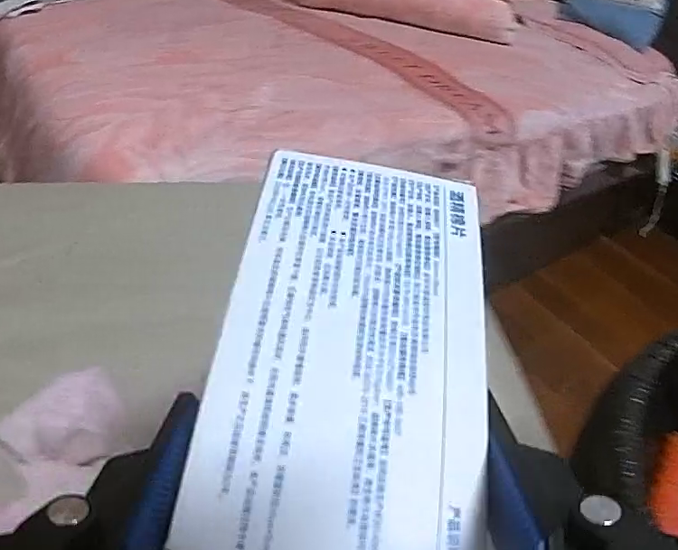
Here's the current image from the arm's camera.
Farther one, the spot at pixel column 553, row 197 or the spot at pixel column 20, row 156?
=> the spot at pixel column 553, row 197
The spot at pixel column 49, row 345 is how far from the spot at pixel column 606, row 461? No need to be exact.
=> 35cm
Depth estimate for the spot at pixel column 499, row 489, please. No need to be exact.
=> 9cm
